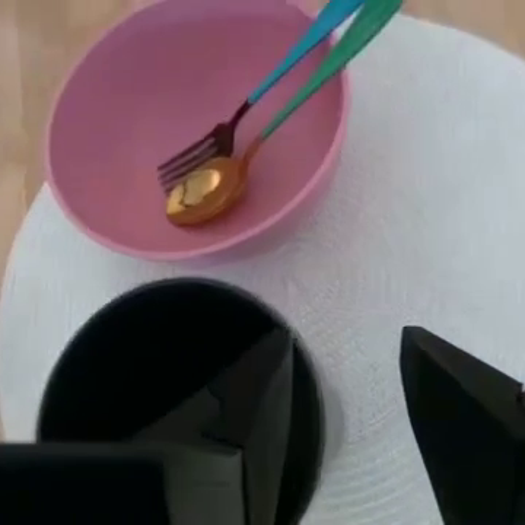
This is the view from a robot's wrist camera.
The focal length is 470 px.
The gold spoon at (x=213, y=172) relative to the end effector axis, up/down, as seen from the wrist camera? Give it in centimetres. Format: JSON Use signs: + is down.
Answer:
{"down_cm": -1.2}
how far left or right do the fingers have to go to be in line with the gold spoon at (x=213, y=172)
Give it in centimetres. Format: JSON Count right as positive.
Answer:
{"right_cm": -5.8}
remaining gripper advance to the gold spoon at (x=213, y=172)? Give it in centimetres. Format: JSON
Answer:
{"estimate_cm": 16.6}
